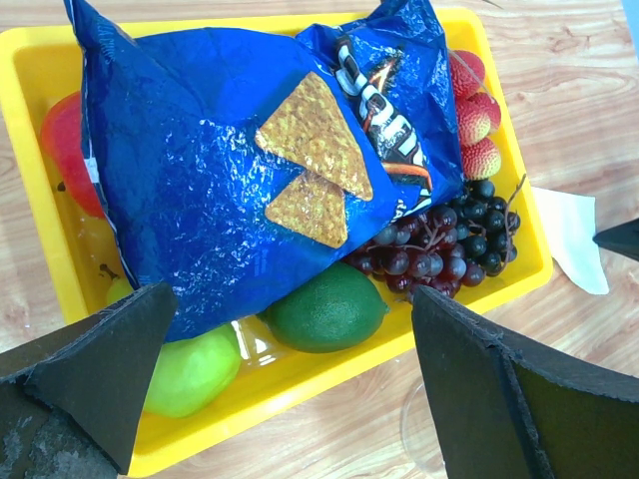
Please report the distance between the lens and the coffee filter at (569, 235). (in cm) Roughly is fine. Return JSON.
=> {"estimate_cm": 50}
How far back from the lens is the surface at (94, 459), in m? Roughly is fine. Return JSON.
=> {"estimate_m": 0.09}
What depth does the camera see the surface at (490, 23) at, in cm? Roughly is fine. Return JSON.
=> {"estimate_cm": 49}
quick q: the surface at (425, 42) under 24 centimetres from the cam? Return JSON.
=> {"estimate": false}
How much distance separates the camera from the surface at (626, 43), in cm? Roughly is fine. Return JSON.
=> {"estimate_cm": 61}
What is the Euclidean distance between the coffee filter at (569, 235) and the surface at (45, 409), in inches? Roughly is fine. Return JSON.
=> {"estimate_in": 21}
